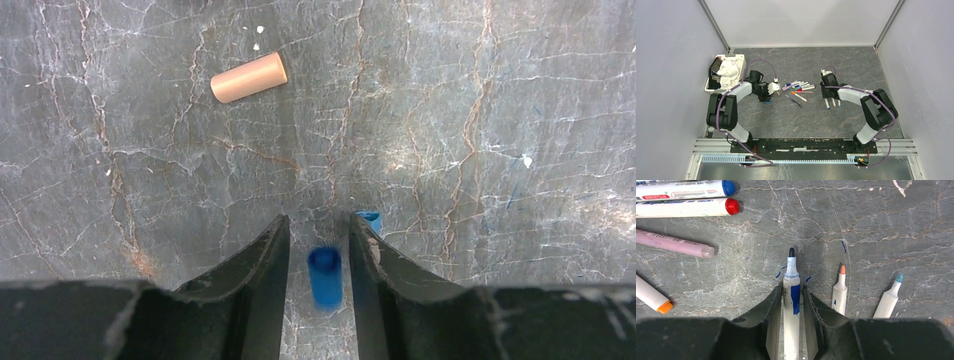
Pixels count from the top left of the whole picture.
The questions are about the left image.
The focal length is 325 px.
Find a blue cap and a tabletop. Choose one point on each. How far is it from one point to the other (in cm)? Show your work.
Blue cap: pixel (324, 275), depth ~ 16.4 cm
Tabletop: pixel (451, 113), depth ~ 14.2 cm
Gap across the image ~ 9.6 cm
Depth gap = 16.4 - 14.2 = 2.2 cm
Distance = sqrt(gap across the image**2 + depth gap**2) = sqrt(9.6**2 + 2.2**2) = 9.8 cm
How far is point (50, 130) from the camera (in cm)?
15.4
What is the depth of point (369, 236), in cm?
11.2
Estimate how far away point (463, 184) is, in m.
0.151
